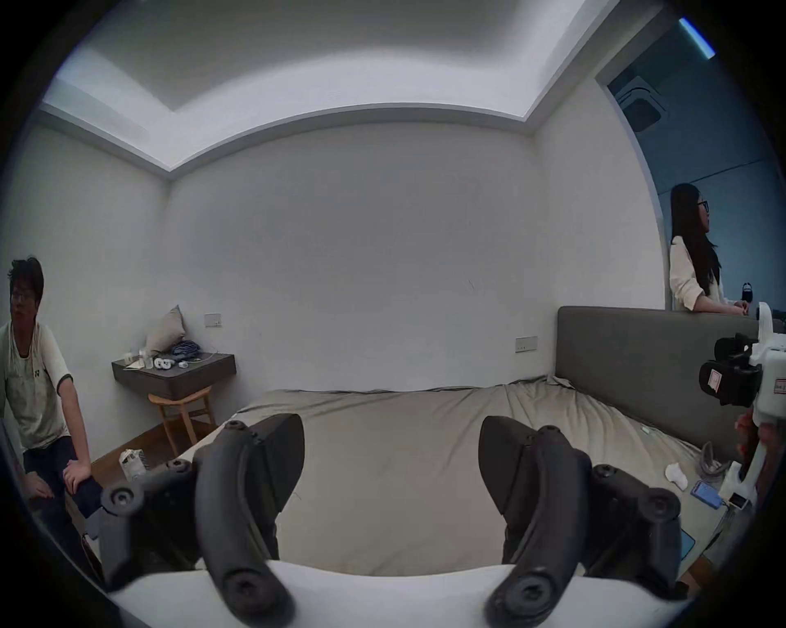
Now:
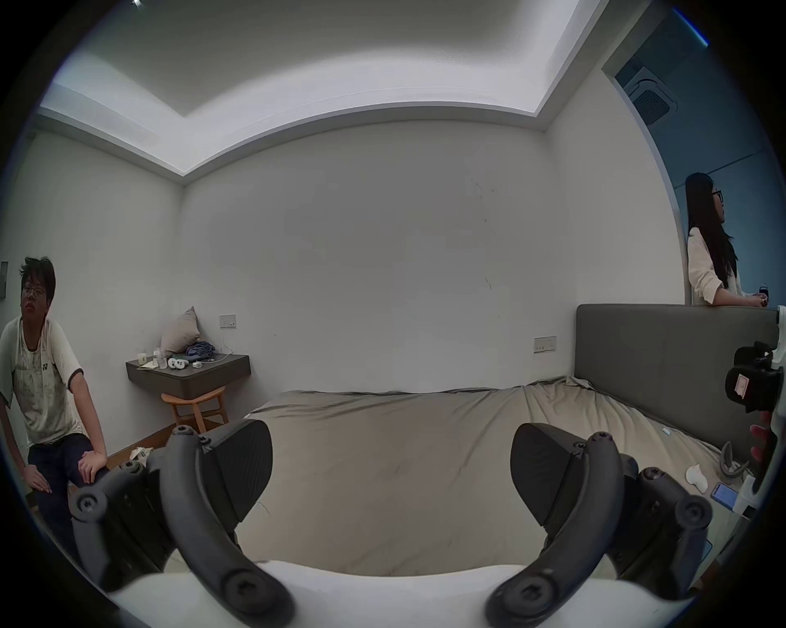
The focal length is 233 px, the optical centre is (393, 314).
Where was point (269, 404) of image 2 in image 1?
[254, 404]
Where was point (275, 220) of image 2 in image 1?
[261, 219]
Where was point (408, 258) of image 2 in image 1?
[393, 259]
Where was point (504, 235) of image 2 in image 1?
[488, 238]
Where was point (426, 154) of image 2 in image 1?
[414, 156]
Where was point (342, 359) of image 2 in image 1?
[327, 358]
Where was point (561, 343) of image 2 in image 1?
[542, 343]
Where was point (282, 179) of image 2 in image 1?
[269, 177]
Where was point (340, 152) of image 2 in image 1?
[328, 151]
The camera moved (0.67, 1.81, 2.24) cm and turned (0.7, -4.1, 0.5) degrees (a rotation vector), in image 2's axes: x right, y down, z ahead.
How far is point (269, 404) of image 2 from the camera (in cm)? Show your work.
Match in image 1: (254, 404)
Lens distortion: too large to triangulate
Estimated depth ≈ 116.0 cm
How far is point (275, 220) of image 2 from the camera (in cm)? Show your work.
Match in image 1: (261, 219)
Lens distortion: too large to triangulate
Estimated depth ≈ 138.1 cm
